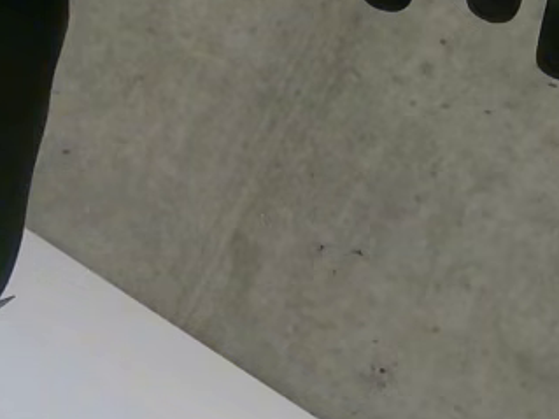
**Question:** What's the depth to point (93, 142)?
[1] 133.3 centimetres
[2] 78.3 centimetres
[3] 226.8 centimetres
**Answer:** [2]

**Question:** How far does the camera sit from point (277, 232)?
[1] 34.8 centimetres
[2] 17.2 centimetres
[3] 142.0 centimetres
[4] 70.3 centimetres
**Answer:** [4]

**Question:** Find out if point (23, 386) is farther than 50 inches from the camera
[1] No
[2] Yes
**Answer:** [1]

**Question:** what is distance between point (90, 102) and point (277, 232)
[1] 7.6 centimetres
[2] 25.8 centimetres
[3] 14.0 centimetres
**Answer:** [2]

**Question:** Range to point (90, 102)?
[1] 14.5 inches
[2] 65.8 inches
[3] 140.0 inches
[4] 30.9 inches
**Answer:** [4]

